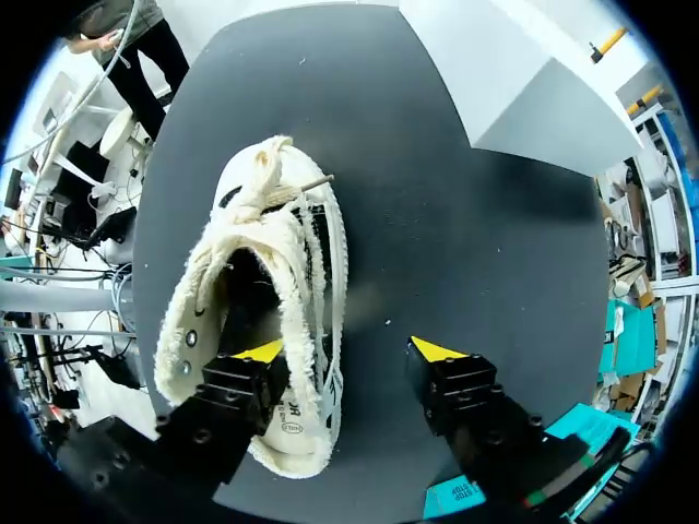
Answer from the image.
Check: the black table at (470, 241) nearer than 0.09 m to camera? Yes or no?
no
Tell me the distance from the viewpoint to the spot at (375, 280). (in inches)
about 7.1 in
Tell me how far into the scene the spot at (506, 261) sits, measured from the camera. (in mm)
about 186 mm
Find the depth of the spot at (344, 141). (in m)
about 0.190 m
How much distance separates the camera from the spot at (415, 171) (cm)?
about 19.0 cm
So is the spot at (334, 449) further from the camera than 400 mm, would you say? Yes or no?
no
